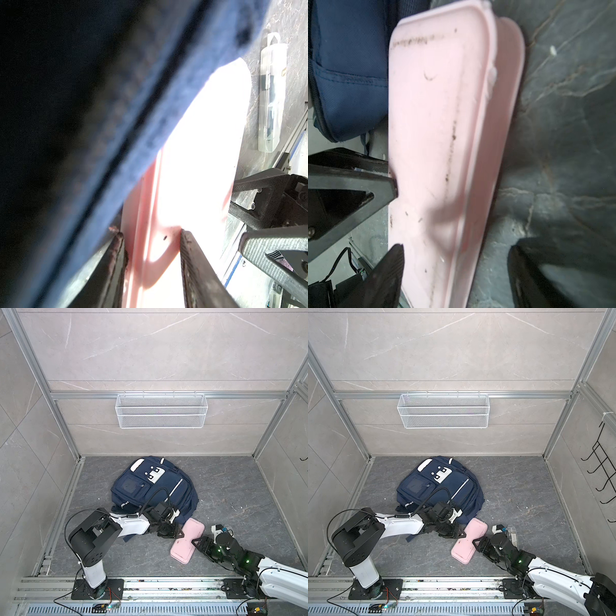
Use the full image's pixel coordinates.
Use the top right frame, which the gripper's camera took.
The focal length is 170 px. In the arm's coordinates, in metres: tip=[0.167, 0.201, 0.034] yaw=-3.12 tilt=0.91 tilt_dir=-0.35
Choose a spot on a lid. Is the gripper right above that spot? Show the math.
Lid: at (434, 134)
Going straight down, the gripper lands at: (459, 250)
Gap right in the image ≈ -0.014 m
Gap up in the image ≈ 0.060 m
Image right, in the arm's axes = (cos(yaw), sin(yaw)) = (cos(-3.12), sin(-3.12)) = (-1.000, -0.022)
Image up, in the arm's axes = (-sin(yaw), cos(yaw)) = (0.022, -1.000)
Move = gap right × image right + gap up × image up = -0.014 × (-1.000, -0.022) + 0.060 × (0.022, -1.000) = (0.015, -0.060) m
Target = tip + move = (0.167, 0.201) + (0.015, -0.060) = (0.182, 0.141) m
Distance to move = √(0.015² + (-0.060)²) = 0.062 m
Lined up (within 0.02 m)? 0.062 ≥ 0.02, so no
